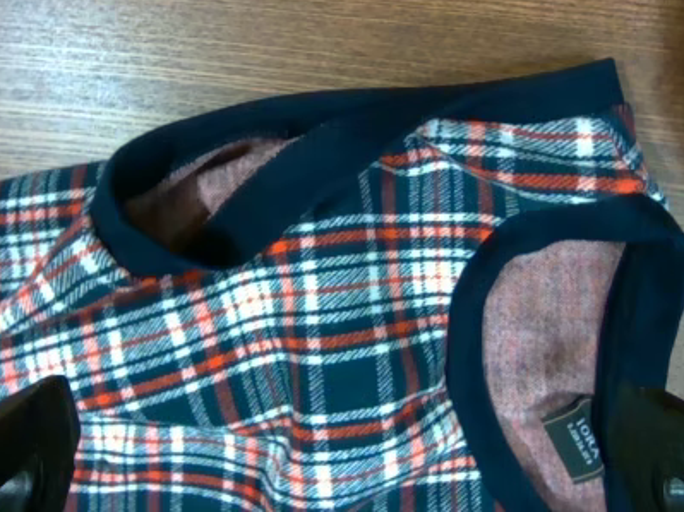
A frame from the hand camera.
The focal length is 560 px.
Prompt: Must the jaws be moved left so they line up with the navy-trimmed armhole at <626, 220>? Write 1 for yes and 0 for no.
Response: 0

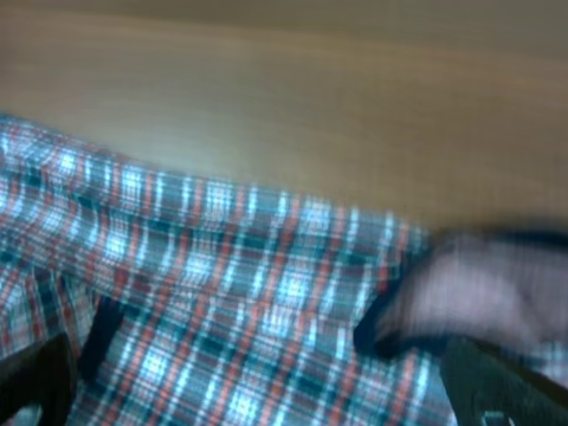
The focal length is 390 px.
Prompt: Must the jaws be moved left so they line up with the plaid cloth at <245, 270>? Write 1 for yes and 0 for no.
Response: 1

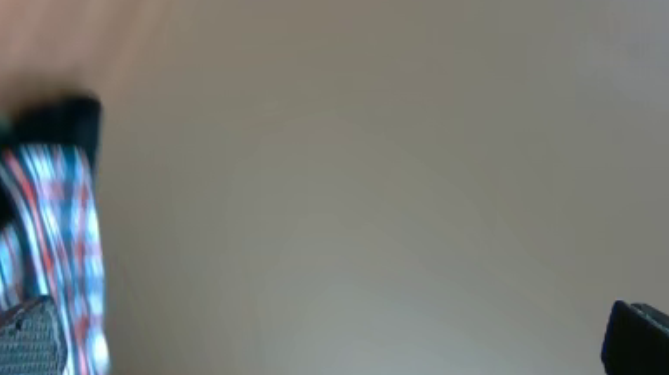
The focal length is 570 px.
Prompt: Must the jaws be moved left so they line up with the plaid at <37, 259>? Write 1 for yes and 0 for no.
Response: 1

